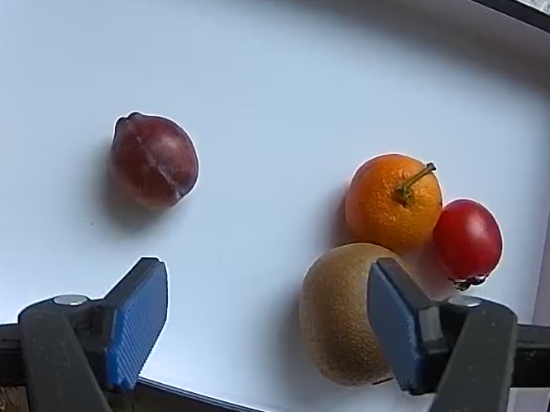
To reach the plum starting at the tomato near (x=467, y=239), which would be the wrong way to move in the image, left or right?
Answer: right
Loading items starting from the right side of the image, is the tomato near (x=467, y=239) loaded after or before the plum?
Answer: before
Relative to the tangerine near (x=391, y=203), is steering to the left a move away from or toward it?
Answer: away from
Is there more horizontal room between the tangerine near (x=391, y=203) and the right edge of the photo than between it and the left edge?
Answer: no
